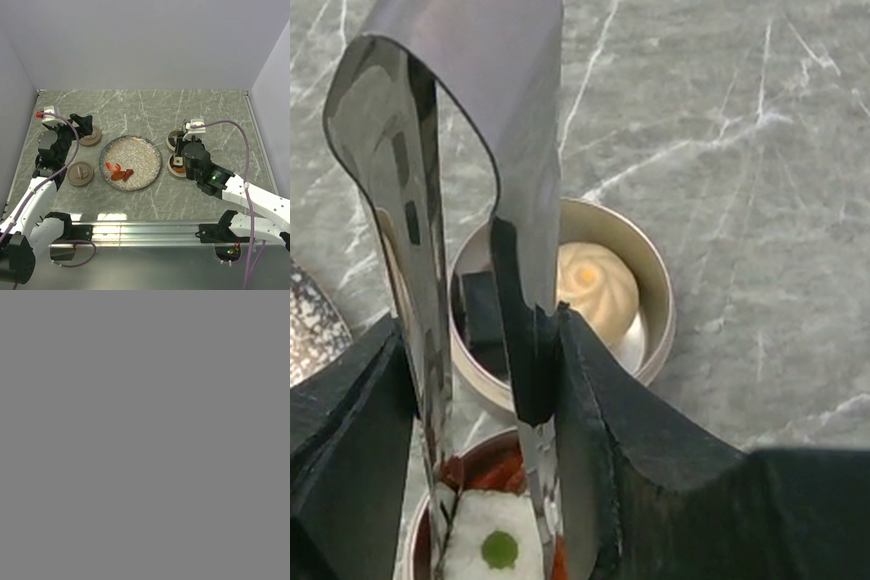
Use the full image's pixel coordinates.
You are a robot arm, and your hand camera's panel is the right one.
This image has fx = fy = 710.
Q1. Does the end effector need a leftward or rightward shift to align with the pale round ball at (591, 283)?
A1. Right, that's it.

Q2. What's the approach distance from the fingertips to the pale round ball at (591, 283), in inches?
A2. It's 5.1in.

